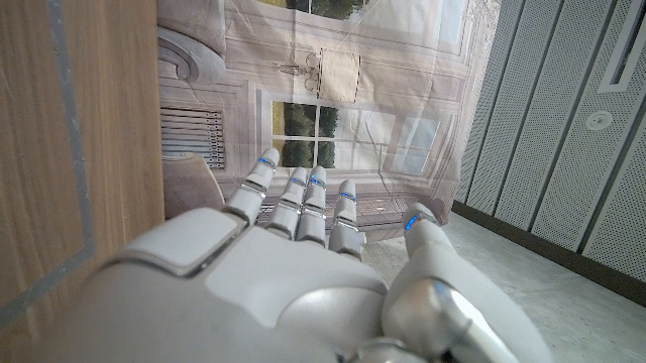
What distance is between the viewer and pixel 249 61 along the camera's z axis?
21.44 inches

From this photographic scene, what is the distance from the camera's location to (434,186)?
791mm

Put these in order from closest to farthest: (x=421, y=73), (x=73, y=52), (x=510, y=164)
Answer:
(x=73, y=52) < (x=421, y=73) < (x=510, y=164)

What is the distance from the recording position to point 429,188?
0.794 m

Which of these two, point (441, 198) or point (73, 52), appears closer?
point (73, 52)

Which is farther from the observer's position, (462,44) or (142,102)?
(462,44)

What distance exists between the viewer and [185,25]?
1.595ft

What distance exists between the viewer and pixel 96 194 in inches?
12.46

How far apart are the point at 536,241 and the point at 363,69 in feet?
4.010

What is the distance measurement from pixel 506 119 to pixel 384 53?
1142 millimetres

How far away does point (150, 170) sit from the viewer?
1.552 feet

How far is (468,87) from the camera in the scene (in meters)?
0.680

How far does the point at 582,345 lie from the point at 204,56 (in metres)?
1.188

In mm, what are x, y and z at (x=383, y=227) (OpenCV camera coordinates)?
(205, 129, 823)

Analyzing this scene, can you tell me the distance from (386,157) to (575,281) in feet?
3.138

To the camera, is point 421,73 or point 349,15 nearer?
point 349,15

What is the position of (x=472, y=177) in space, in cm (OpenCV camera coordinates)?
(96.8, -7.1, 148.9)

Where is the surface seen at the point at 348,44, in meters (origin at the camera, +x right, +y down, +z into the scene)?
(0.055, -0.342, 0.574)

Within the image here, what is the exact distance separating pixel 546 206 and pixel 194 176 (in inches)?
59.86

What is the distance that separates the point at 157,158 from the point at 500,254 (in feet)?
4.473

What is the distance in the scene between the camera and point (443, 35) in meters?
0.600

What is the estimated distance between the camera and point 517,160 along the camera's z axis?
1.237 m

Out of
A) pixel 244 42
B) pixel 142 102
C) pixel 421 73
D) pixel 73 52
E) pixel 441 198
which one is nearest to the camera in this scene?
pixel 73 52
